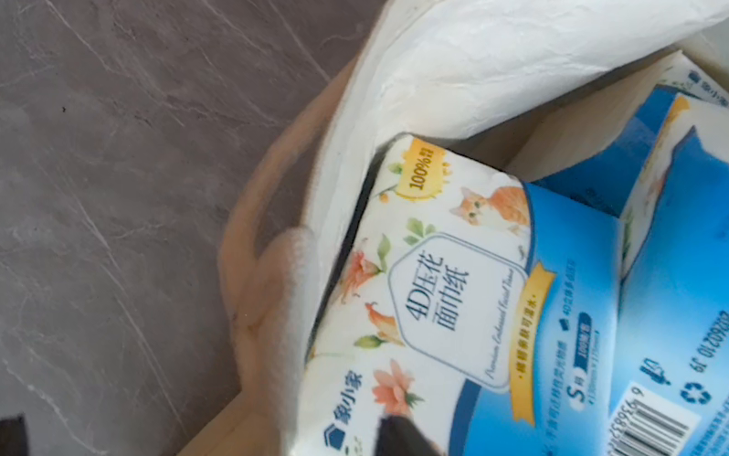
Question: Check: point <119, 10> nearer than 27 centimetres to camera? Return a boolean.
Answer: False

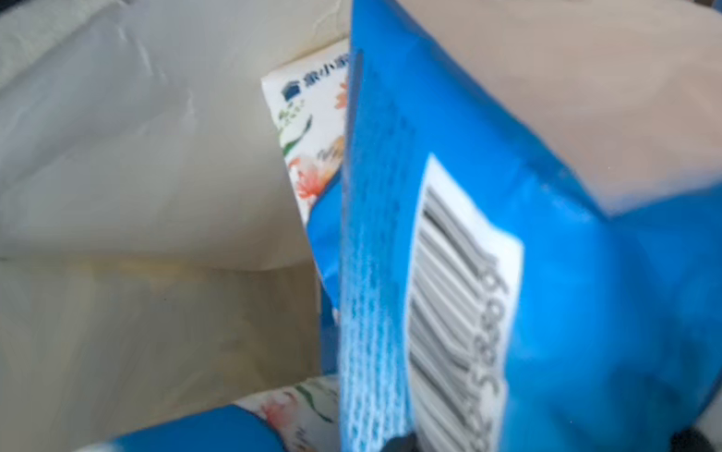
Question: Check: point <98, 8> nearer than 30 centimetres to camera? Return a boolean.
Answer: True

